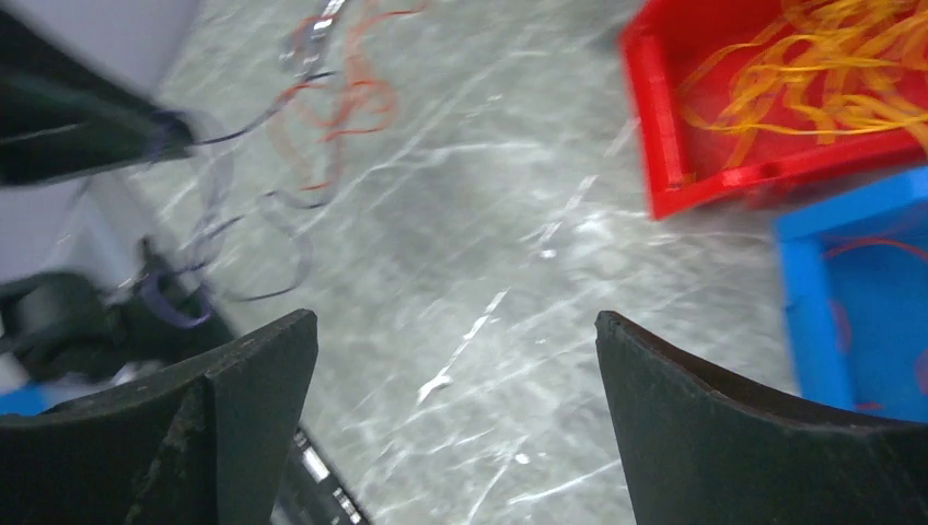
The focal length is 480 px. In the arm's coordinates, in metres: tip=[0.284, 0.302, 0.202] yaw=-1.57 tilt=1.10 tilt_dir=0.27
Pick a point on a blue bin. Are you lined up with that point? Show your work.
Blue bin: pixel (855, 308)
Where the gripper would land, going straight down: (600, 330)
Error right in the picture ≈ 0.136 m
Error up in the picture ≈ 0.010 m
Picture right, in the arm's axes = (cos(yaw), sin(yaw)) = (cos(-1.57), sin(-1.57)) = (0.001, -1.000)
Picture up, in the arm's axes = (-sin(yaw), cos(yaw)) = (1.000, 0.001)
Move = error right × picture right + error up × picture up = 0.136 × (0.001, -1.000) + 0.010 × (1.000, 0.001) = (0.010, -0.136) m
Goal = tip + move = (0.284, 0.302) + (0.010, -0.136) = (0.294, 0.166) m
Length of the move = √(0.010² + (-0.136)²) = 0.136 m
Lined up (within 0.02 m)? 0.136 ≥ 0.02, so no
